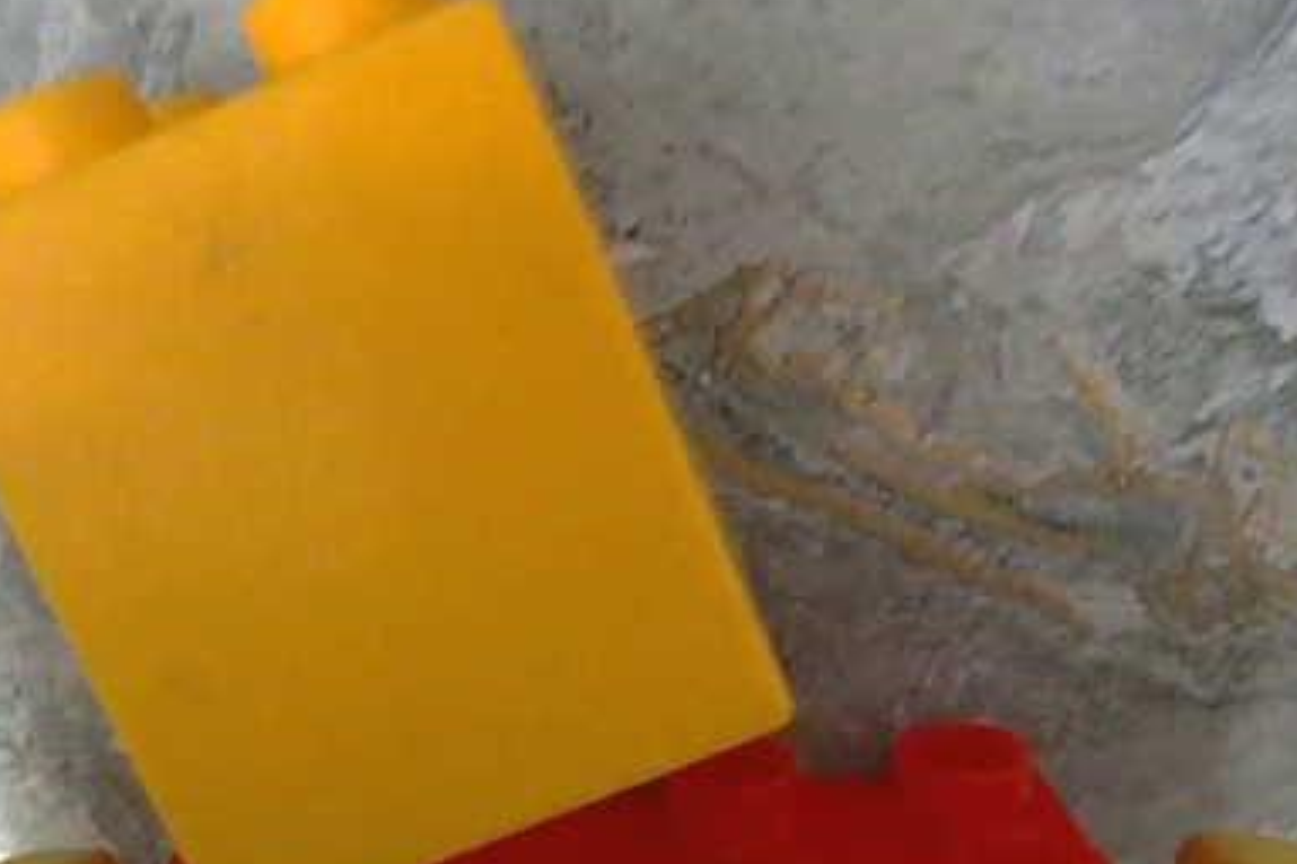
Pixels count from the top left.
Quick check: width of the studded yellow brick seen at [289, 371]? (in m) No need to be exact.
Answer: About 0.03 metres across.
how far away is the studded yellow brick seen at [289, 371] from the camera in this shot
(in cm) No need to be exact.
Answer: That's 6 centimetres.
